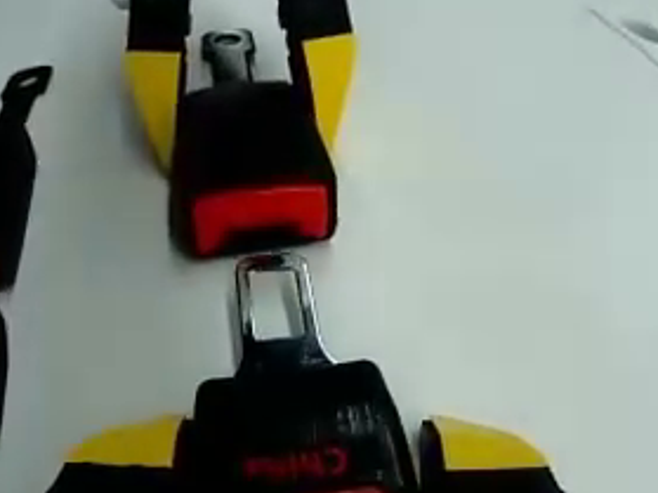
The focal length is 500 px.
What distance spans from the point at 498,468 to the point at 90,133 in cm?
21.1

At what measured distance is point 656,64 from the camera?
0.947 ft

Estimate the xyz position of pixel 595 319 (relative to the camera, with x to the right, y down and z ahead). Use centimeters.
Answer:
(9.3, 2.7, 15.6)

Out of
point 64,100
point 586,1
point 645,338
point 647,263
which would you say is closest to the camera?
point 645,338

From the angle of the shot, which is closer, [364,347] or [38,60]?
[364,347]

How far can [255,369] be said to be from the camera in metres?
0.124

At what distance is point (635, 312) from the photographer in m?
0.157

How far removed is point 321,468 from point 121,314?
86 mm

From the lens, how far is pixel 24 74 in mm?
241

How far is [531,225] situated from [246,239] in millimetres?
108

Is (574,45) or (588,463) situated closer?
(588,463)

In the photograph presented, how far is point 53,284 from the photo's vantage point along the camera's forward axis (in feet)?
0.509

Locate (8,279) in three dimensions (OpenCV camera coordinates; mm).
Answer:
(-113, 14, 151)

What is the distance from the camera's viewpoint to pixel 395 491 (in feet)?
0.322

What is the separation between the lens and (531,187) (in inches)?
7.73

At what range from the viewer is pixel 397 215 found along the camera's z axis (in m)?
0.183

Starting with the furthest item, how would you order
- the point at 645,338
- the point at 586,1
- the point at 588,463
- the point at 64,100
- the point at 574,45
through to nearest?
1. the point at 586,1
2. the point at 574,45
3. the point at 64,100
4. the point at 645,338
5. the point at 588,463

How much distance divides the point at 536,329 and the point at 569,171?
0.088 meters

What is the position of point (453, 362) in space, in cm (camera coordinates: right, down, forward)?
(3.8, 3.5, 14.6)

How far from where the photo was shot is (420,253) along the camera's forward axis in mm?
172

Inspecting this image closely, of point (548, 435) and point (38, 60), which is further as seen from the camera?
point (38, 60)

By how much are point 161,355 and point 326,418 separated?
0.059 meters

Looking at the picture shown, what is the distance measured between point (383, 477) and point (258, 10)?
28.4 cm
